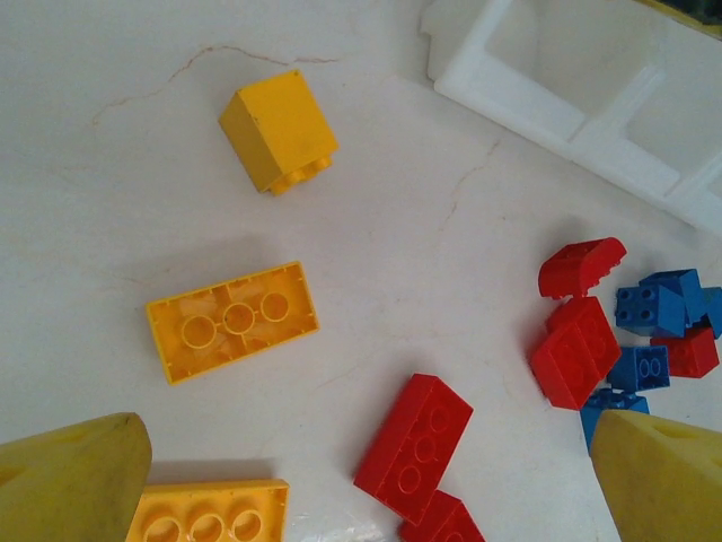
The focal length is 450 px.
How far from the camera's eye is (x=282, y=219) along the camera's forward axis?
0.213m

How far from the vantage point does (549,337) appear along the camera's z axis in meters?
0.282

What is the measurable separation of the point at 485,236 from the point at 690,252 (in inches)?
11.11

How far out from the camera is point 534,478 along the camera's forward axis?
0.282 meters

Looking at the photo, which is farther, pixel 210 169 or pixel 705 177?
pixel 705 177

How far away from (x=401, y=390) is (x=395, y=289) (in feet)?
0.176

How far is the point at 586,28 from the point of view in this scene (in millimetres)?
298

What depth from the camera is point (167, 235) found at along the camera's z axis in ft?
0.608

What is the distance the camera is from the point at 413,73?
26.6 cm

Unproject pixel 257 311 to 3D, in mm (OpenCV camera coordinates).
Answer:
(-43, 17, 182)

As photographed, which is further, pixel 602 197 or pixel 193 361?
pixel 602 197

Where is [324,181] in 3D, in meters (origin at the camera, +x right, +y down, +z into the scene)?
(-0.019, -0.045, 0.227)

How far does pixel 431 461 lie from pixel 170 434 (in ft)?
0.397

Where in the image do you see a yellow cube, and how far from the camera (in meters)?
(279,129), 0.183 meters

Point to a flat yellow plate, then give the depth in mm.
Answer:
(231, 322), 176 mm

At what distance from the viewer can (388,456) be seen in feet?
0.682

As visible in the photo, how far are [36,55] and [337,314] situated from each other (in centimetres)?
16.3

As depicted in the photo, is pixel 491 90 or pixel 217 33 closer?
pixel 217 33

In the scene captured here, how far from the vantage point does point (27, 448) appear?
0.246ft
